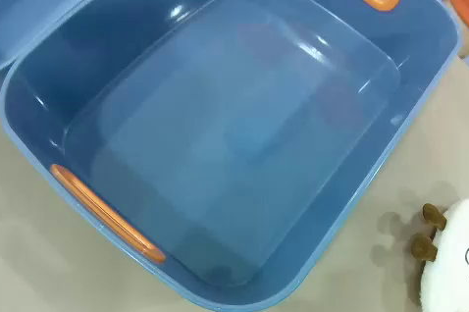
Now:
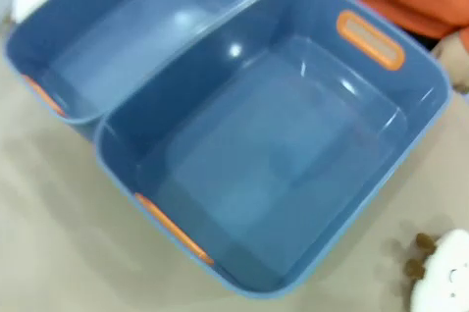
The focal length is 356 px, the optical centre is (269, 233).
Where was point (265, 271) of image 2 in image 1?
[235, 262]
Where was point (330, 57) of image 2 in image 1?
out of view
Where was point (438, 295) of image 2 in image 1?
[453, 280]
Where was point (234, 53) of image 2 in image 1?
out of view
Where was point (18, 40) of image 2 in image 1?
out of view
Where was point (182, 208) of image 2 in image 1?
[122, 185]
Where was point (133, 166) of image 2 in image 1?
[59, 135]
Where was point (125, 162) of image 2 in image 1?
[46, 129]
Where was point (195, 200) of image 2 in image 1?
[139, 174]
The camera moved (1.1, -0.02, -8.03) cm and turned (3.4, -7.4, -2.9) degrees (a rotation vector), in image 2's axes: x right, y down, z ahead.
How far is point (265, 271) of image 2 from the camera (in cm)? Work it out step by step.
Match in image 1: (235, 262)
Lens distortion: small
Without the rotation = (235, 262) rotated by (-3.4, 7.4, 2.9) degrees = (279, 283)
Disparity in x = 279 - 265 = 14 px
Pixels from centre = 279 - 269 = 10 px
Depth = (focal length · move right - pixels from centre · move ahead) / disparity = (356 · 1.1 - 10 · (-8.03)) / 14 = (391.6 - (-80.3)) / 14 = 471.9 / 14 = 33.7 cm
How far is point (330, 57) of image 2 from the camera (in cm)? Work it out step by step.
Match in image 1: out of view, so can't triangulate
Depth by eye ≈ 37.2 cm
